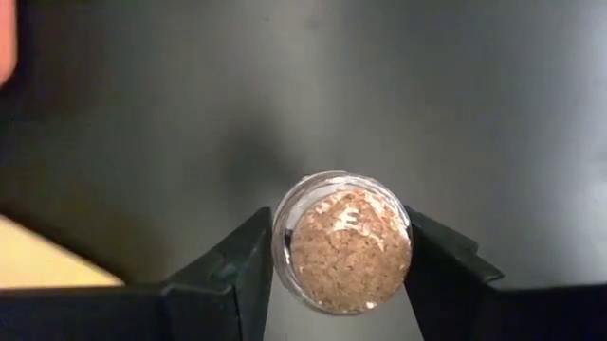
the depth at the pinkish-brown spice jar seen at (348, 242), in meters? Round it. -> roughly 0.08 meters
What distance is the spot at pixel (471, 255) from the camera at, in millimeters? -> roughly 69 millimeters
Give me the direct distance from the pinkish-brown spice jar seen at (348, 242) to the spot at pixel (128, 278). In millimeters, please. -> roughly 176 millimeters
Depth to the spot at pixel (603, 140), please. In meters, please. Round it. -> roughly 0.25 meters
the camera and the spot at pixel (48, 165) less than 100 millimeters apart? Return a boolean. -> false
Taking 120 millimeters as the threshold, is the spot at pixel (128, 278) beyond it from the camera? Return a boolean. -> true
